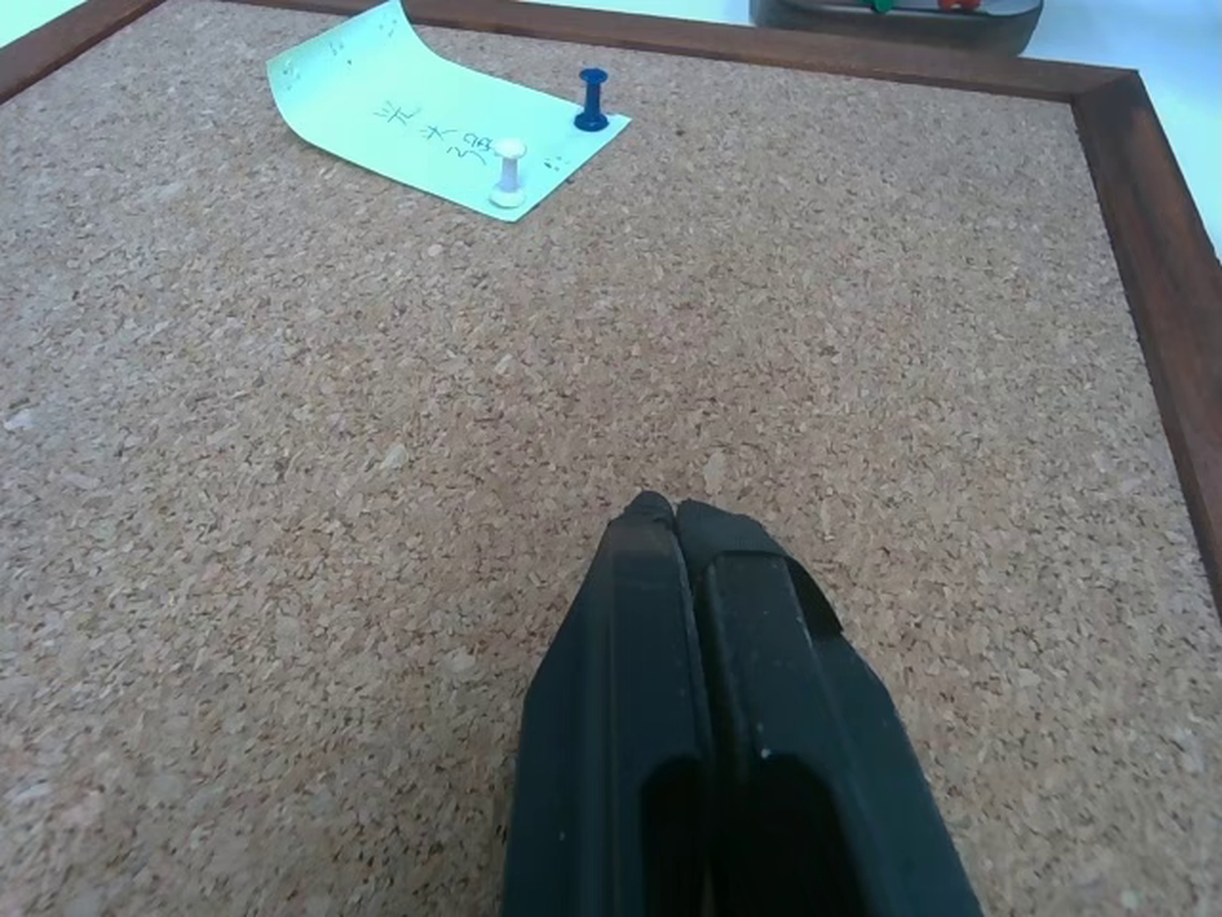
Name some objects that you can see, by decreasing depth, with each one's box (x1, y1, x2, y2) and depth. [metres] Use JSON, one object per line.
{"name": "green paper note", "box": [267, 0, 628, 222], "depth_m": 0.186}
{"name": "blue push pin", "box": [575, 69, 609, 132], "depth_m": 0.177}
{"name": "white push pin", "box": [491, 138, 527, 208], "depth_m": 0.157}
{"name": "cork board", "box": [0, 2, 1222, 915], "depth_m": 0.114}

